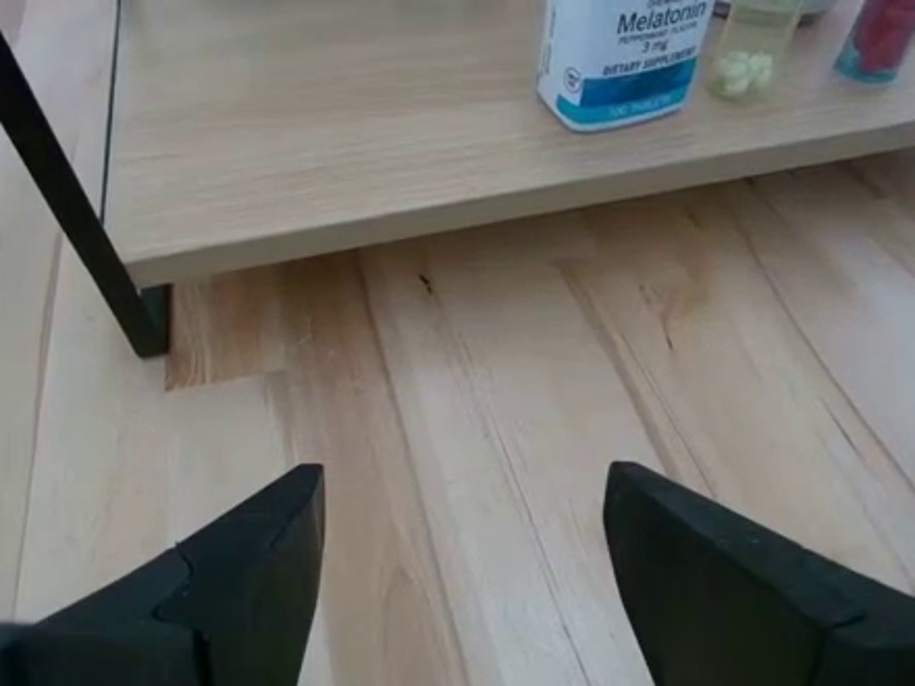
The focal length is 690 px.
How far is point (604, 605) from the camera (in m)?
0.191
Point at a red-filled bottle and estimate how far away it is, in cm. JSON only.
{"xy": [866, 50], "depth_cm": 25.7}
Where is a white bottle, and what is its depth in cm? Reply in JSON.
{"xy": [620, 44], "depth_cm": 21.7}
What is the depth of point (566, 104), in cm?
24.3
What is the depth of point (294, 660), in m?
0.090
